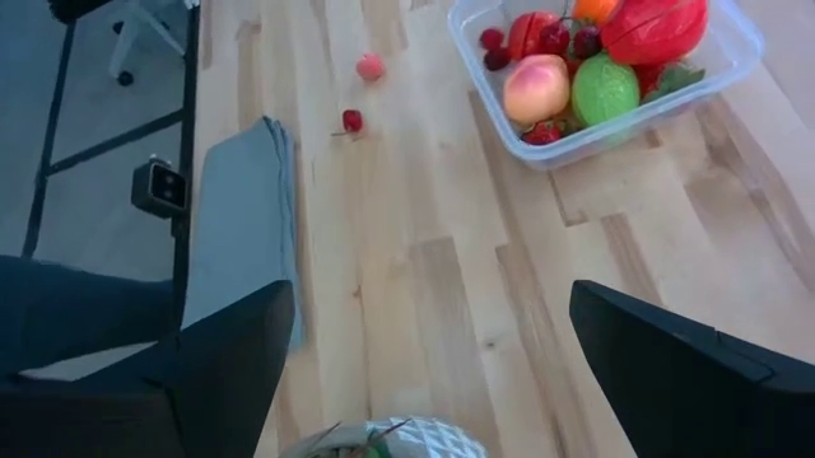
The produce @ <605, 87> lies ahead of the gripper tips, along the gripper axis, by 218 millimeters.
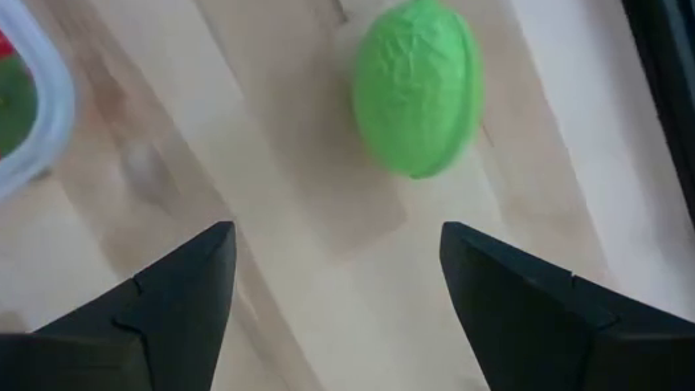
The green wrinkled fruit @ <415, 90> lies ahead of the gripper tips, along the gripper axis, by 61 millimeters.
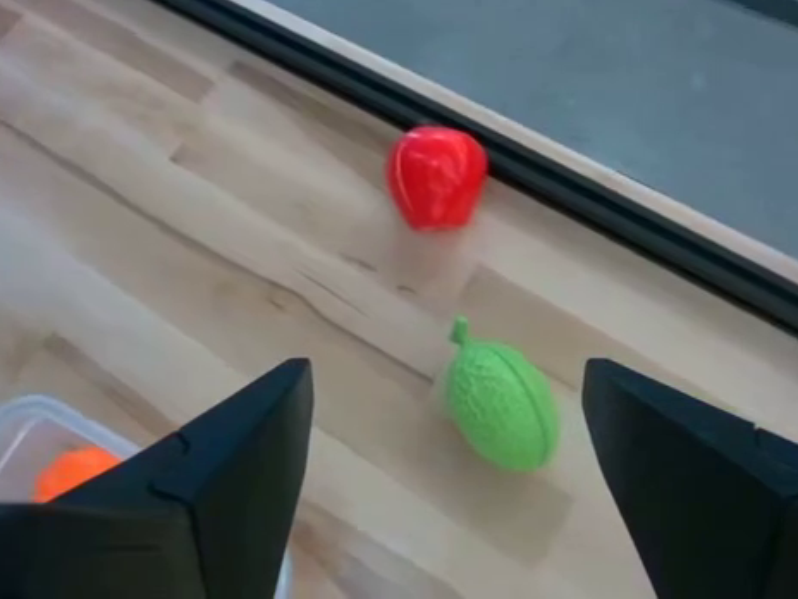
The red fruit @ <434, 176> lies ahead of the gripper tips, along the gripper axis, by 217 millimeters.
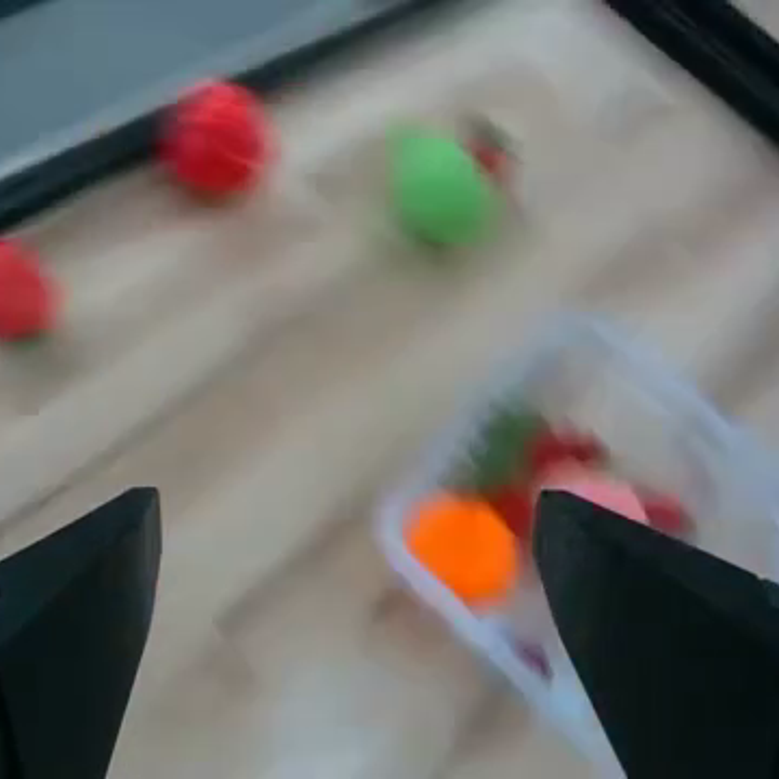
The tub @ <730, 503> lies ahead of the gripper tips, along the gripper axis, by 256 millimeters.
